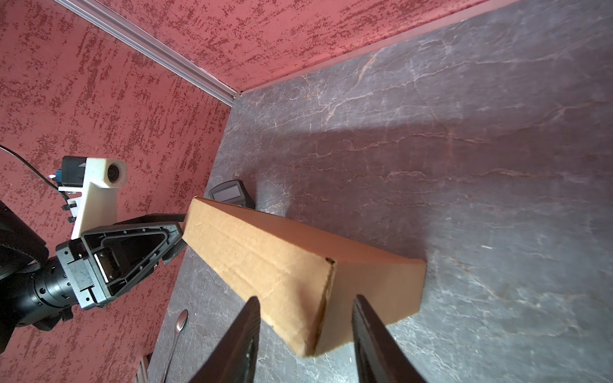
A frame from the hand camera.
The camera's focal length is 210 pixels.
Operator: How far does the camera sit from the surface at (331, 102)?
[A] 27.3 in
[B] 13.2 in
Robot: B
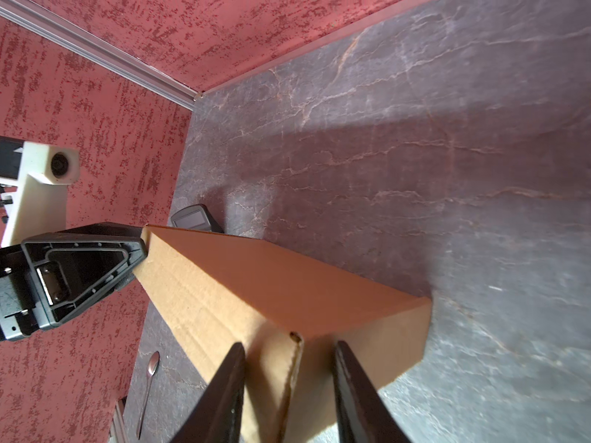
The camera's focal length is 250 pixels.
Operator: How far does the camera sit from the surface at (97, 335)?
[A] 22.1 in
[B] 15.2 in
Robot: A
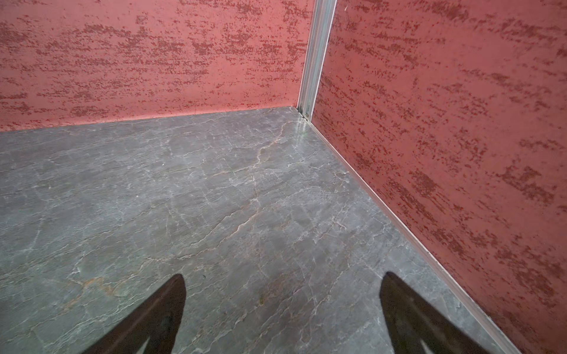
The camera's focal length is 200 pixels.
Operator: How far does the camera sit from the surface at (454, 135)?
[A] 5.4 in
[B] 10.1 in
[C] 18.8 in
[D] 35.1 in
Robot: B
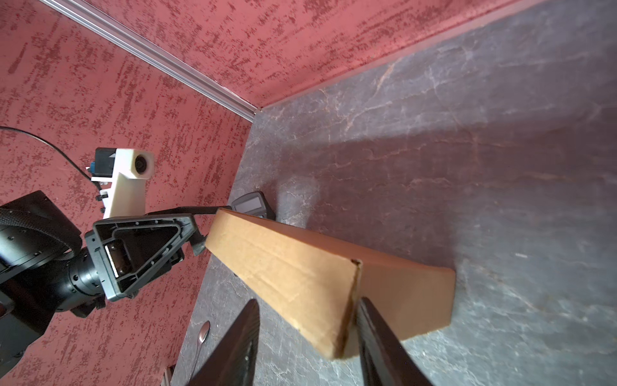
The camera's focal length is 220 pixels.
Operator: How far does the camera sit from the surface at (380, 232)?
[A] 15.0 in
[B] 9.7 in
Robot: B
